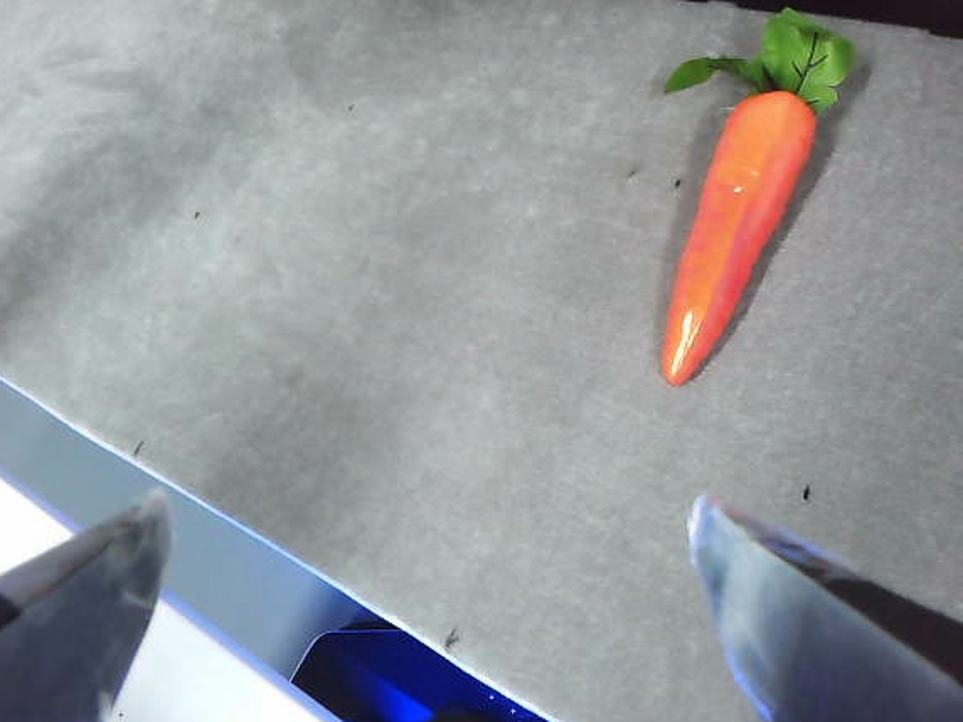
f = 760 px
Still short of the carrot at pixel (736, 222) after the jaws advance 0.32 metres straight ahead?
No

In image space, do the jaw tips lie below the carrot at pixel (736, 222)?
Yes

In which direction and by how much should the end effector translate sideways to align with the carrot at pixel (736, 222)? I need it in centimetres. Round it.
13 right

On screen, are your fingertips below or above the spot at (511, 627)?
Above

